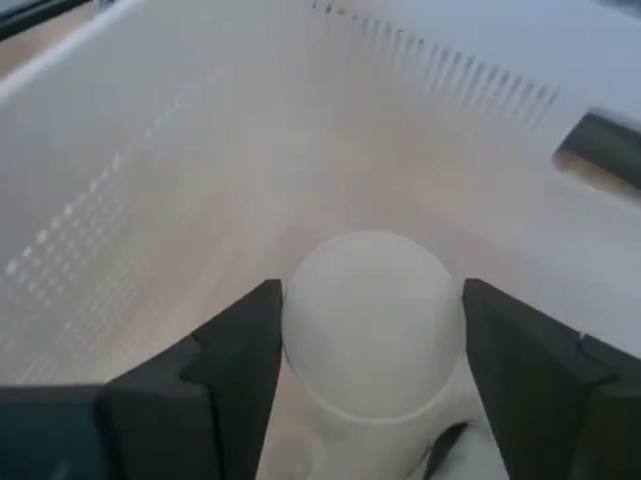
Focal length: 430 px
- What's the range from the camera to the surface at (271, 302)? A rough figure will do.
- ~4 inches
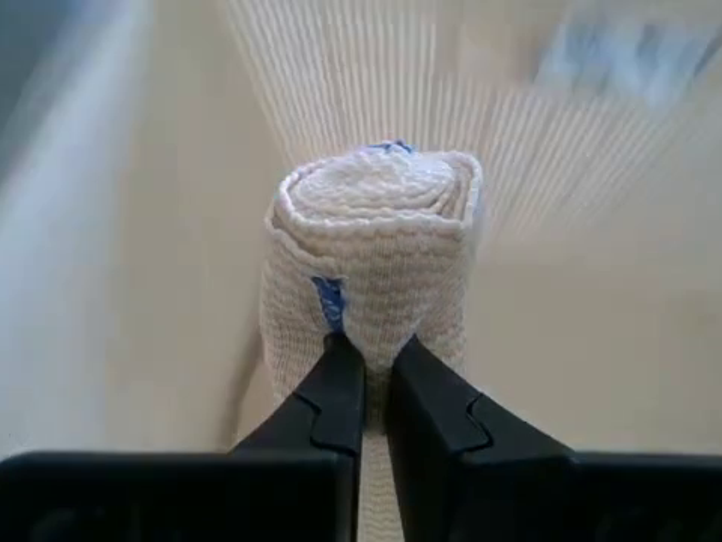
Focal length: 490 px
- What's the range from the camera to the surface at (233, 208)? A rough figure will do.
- ~9 inches
